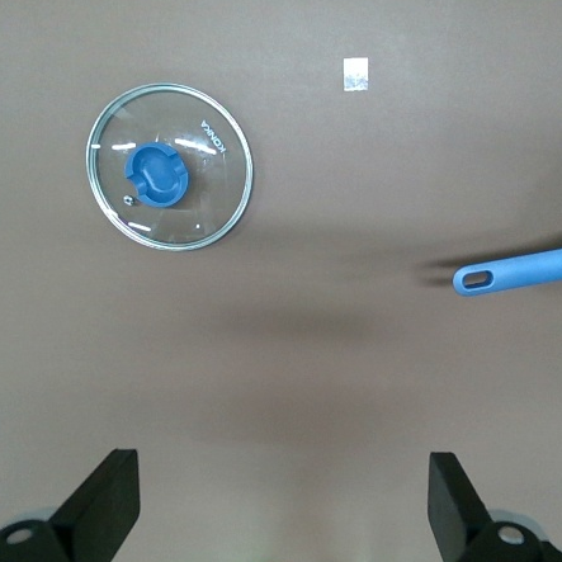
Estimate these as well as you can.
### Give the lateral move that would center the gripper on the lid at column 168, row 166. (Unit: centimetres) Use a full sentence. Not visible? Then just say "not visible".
The horizontal offset in the image from the tool tip to the lid at column 168, row 166 is 13.2 centimeters to the left.

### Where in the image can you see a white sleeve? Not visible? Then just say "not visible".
not visible

